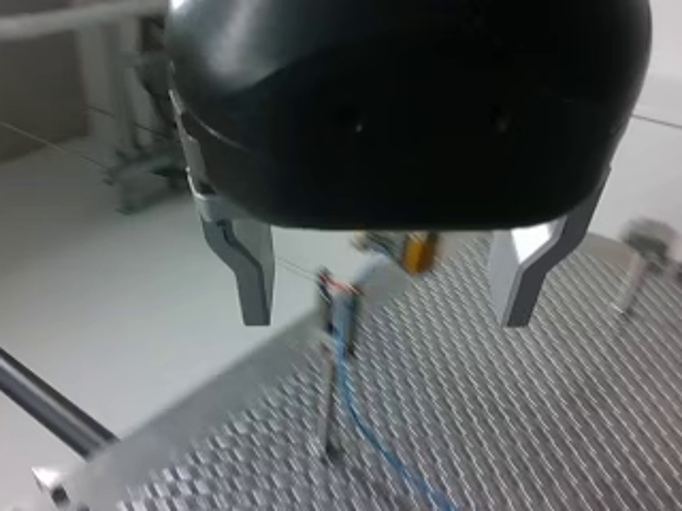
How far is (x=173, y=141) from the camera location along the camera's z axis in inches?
87.90

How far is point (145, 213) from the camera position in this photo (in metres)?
2.20

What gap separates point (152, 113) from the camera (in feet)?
7.21

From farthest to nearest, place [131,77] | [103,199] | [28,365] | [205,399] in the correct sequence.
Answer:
[103,199] > [131,77] > [28,365] > [205,399]

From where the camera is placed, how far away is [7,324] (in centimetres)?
167.5

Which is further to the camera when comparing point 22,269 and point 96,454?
point 22,269

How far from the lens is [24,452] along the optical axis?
135.9 centimetres

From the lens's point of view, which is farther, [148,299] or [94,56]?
[94,56]

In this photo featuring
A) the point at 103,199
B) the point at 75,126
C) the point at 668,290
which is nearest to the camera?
the point at 668,290

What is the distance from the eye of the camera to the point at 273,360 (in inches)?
23.38

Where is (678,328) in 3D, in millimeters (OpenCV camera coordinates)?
(351, 77, 678)

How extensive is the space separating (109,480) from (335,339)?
0.658ft

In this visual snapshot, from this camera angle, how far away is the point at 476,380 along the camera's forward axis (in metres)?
0.59

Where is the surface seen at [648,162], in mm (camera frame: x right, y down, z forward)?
(565, -170, 1205)

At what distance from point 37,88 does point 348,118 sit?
2.69 m

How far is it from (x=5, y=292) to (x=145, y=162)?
1.993 feet

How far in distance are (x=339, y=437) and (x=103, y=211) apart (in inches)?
74.05

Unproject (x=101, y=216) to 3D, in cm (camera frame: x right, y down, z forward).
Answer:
(-80.2, -13.2, 216.5)

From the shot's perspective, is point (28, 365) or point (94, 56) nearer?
point (28, 365)

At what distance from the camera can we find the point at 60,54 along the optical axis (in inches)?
96.07

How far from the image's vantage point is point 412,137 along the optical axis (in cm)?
8.2

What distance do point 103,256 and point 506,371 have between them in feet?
5.30

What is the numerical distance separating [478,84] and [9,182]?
8.460ft
